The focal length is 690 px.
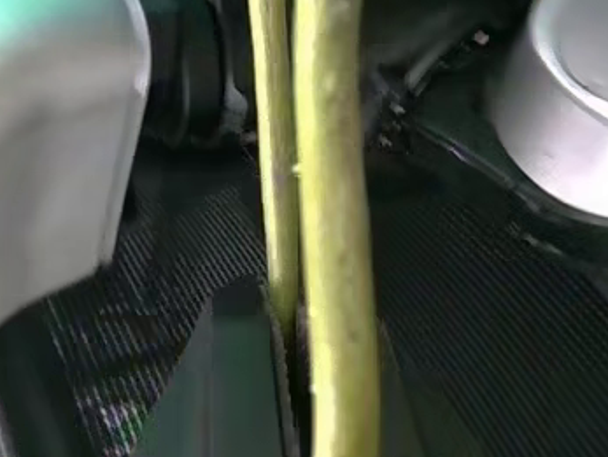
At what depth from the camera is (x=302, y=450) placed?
7.2 cm

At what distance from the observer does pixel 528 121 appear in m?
0.231

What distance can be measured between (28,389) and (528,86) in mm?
193

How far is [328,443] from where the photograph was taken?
0.204 feet

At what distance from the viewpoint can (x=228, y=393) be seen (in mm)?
70

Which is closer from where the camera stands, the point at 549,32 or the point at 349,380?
the point at 349,380

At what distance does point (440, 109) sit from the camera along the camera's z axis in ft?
0.836

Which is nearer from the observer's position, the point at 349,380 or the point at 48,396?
the point at 349,380

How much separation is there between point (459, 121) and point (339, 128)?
0.201 metres

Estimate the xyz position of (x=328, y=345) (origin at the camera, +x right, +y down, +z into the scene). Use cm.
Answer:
(0.2, 1.0, 6.2)

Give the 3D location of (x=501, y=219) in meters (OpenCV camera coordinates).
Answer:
(0.074, -0.003, 0.272)

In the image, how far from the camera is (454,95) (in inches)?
10.01

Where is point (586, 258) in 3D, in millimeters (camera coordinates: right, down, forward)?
(98, 10, 256)

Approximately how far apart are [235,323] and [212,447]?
0.68 inches

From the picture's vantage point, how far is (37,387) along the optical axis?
231 mm

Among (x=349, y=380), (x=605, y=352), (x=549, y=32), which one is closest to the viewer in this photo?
(x=349, y=380)

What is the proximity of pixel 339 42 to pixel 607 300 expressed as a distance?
374mm

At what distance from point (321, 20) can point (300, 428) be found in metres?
0.043

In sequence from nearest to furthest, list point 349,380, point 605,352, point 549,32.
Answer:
point 349,380
point 549,32
point 605,352

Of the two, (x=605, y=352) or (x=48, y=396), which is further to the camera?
(x=605, y=352)

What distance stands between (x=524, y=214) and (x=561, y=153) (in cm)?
3.4

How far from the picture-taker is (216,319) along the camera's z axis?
7.9 centimetres

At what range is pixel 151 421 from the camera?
70 mm
